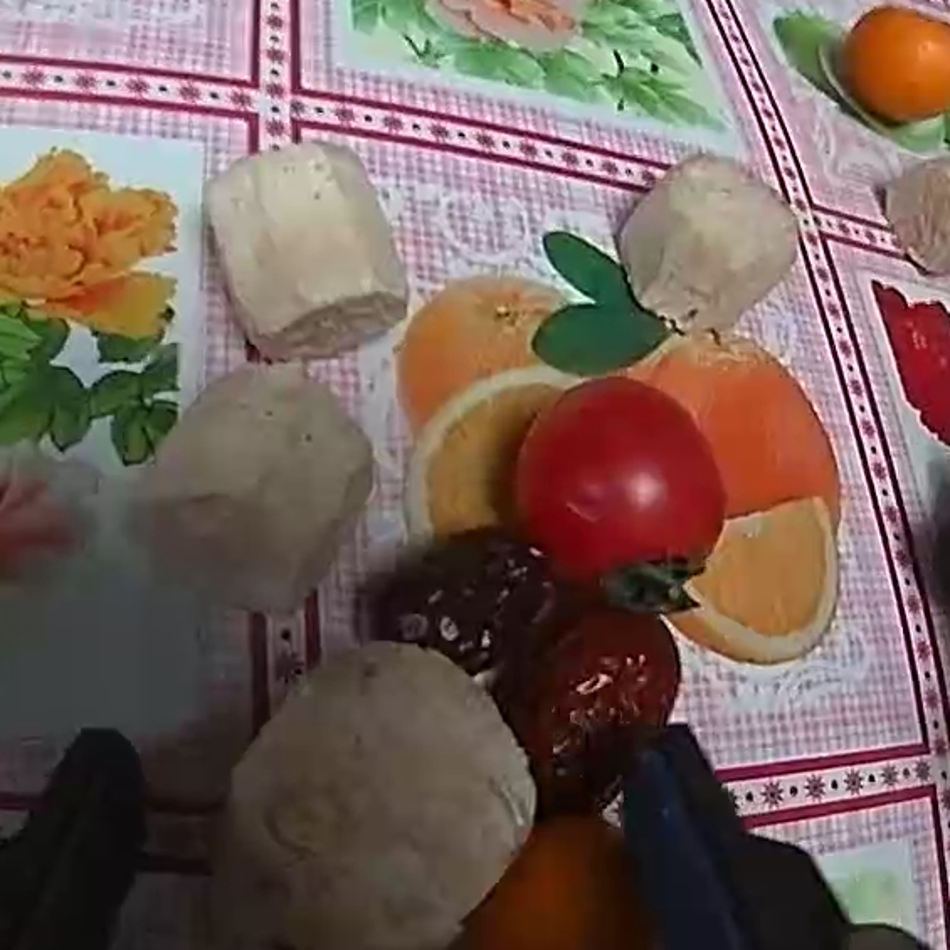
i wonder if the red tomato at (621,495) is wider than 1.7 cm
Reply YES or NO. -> YES
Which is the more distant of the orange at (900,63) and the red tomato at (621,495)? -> The orange, by depth.
